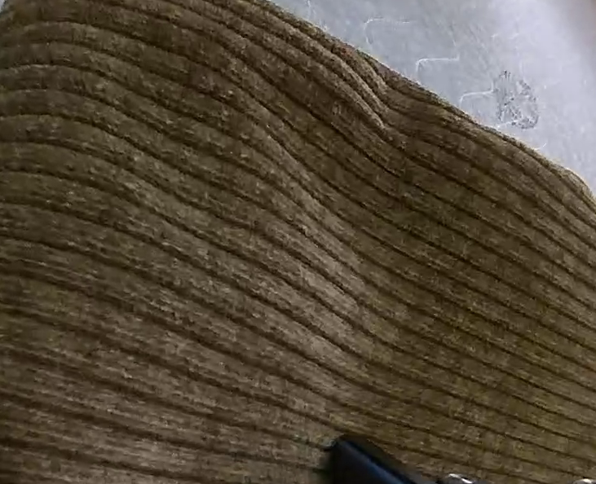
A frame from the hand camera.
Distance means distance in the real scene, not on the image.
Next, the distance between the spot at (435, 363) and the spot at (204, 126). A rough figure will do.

The straight-line distance between the spot at (435, 363) and the spot at (204, 126) is 8cm.

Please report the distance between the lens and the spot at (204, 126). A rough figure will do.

Along the camera's viewing axis, the spot at (204, 126) is 11cm out.

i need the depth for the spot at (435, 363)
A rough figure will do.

The camera is separated from the spot at (435, 363) by 15cm.

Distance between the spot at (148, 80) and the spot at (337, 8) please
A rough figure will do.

Going straight from the spot at (148, 80) to the spot at (337, 8) covers 17cm.

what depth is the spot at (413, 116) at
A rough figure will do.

Looking through the camera, the spot at (413, 116) is about 14cm away.

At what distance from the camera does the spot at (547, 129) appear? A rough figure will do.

The spot at (547, 129) is at a depth of 37cm.

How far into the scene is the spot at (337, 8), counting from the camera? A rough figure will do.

The camera's distance to the spot at (337, 8) comes out to 25cm.

